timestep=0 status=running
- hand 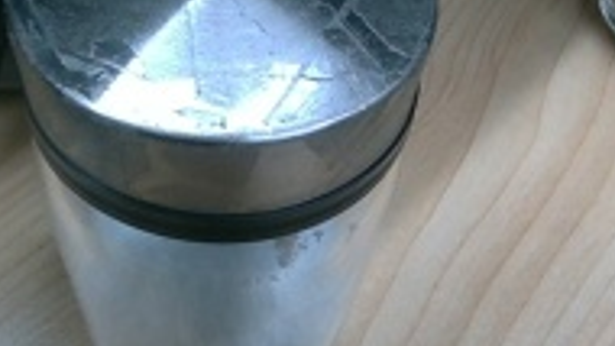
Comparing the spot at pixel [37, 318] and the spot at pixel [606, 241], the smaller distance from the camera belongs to the spot at pixel [37, 318].
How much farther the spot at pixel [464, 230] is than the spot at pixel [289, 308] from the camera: 8.1 cm.
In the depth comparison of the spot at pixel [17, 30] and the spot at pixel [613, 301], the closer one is the spot at pixel [17, 30].
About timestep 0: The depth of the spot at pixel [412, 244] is 18.5 cm.
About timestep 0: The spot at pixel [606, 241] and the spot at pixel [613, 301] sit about 1.8 cm from each other.
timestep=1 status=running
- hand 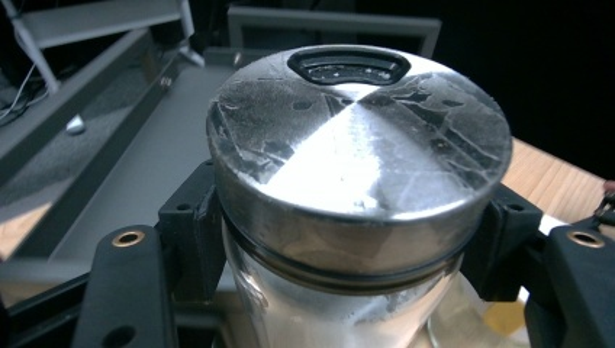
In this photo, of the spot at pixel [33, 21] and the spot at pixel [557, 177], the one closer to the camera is the spot at pixel [557, 177].
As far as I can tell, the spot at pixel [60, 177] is 116.9 cm from the camera.
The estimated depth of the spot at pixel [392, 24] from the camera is 30.1 cm.
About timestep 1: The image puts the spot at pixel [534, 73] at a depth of 70.0 cm.
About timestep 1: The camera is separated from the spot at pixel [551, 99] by 68.9 cm.
